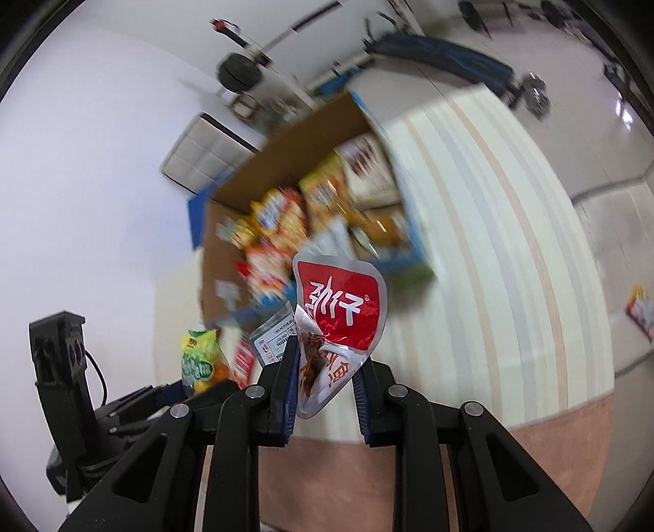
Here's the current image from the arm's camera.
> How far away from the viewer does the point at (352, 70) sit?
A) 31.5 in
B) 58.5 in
B
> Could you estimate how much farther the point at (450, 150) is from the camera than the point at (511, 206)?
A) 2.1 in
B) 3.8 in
A
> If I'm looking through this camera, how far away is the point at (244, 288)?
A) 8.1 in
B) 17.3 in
B
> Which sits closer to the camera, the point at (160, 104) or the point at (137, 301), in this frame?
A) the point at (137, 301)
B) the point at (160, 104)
A
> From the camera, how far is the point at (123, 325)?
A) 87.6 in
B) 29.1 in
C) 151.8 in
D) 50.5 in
B
